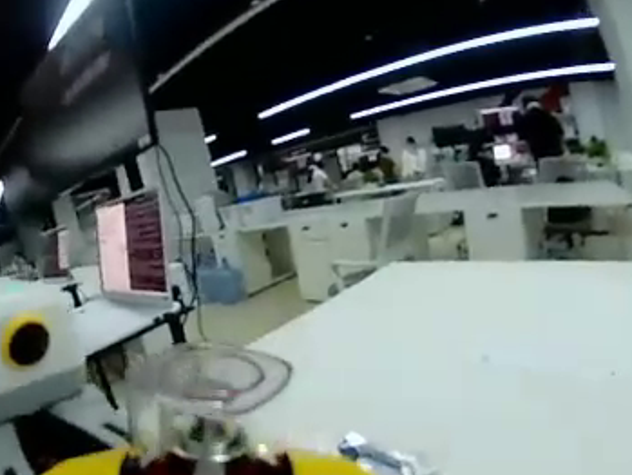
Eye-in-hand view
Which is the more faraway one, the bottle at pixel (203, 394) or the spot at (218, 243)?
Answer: spot at (218, 243)
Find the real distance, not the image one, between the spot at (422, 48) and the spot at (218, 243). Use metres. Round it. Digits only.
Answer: 3.7
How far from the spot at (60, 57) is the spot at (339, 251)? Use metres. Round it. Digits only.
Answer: 2.5
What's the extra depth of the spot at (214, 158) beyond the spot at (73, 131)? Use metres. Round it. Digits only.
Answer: 5.1
